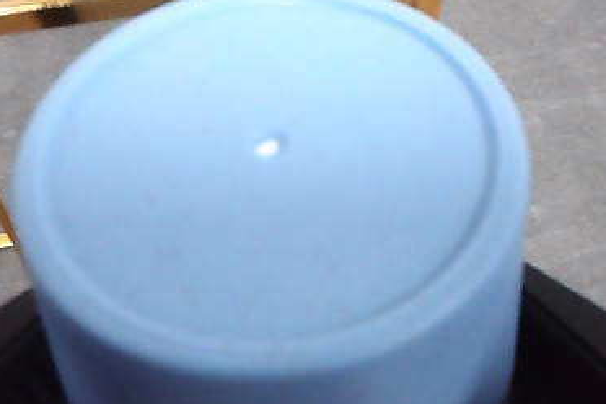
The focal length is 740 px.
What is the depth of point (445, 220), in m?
0.075
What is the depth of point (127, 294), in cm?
7.0
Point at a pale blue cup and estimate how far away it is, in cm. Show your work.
Pixel: (274, 176)
Opposite edges: (25, 248), (522, 248)
Size in the image = 522 − 25 = 497 px
Real size ≈ 5.0 cm
Depth = focal length × real size ÷ size in the image = 740 × 5.0 ÷ 497 = 7.4 cm
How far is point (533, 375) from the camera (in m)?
0.109
